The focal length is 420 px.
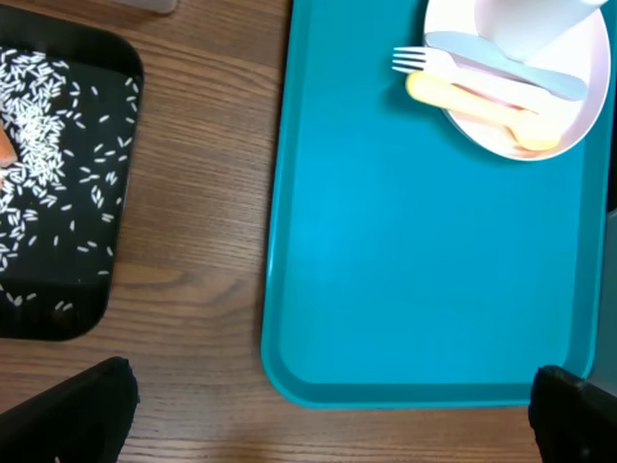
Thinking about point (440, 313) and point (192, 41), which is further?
point (440, 313)

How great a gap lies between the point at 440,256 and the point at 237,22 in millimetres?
242

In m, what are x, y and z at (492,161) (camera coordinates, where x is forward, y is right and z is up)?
(0.356, 0.161, 0.061)

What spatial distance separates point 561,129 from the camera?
36.0cm

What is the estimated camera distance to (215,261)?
0.310 metres

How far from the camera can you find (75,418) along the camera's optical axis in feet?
0.251

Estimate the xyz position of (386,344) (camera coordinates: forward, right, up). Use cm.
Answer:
(33.5, 6.3, -9.1)

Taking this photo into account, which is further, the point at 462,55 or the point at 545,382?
the point at 462,55

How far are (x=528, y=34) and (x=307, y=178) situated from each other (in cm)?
20.9

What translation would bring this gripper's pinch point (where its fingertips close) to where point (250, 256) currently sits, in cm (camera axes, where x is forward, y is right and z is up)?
(22.0, -4.8, 1.5)

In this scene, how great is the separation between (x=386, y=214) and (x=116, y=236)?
198mm

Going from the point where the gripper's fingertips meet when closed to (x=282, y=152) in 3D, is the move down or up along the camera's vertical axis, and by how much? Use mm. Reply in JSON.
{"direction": "up", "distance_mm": 91}

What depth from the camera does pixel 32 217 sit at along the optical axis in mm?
282

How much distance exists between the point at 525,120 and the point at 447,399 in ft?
0.800

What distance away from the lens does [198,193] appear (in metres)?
0.307

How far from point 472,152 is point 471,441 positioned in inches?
9.93

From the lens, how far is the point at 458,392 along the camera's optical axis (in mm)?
342

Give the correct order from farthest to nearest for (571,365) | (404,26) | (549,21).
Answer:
(571,365), (404,26), (549,21)

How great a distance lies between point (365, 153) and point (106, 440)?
0.279 m

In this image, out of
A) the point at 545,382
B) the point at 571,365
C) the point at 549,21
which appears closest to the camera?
the point at 545,382

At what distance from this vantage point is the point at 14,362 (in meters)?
0.282

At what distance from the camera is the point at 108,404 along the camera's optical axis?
0.087 m

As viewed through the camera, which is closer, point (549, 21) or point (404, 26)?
point (549, 21)

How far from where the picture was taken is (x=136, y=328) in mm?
298

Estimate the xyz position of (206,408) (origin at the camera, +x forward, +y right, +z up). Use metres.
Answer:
(0.308, -0.074, -0.129)

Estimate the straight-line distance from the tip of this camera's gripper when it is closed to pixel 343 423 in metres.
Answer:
0.265

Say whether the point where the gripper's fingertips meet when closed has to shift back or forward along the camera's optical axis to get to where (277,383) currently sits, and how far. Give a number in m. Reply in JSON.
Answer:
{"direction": "forward", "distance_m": 0.207}
